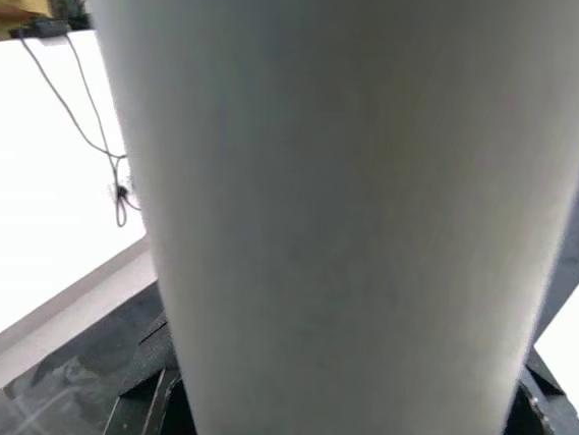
How far is point (64, 430) from me, looking through this camera? I need it in inches. Round it. Just the number.
8
Where along the depth axis is point (478, 270), counting from the camera? I need it in inches. Round it. Just the number.
2
i need the depth for point (89, 381)
I need it in inches. Round it. Just the number.
9
Find out if the leg at (361, 209) is farther than 1 inch from the camera
Yep
Can you tell me which is farther away, point (81, 361) or point (476, 195)?
point (81, 361)
What distance separates point (201, 318) from the camera? I need it in inches. Round it. Just the number.
2
What is the Euclidean distance between the leg at (361, 209) and point (64, 430)? I need it in inches. Round it. Just the number.
10
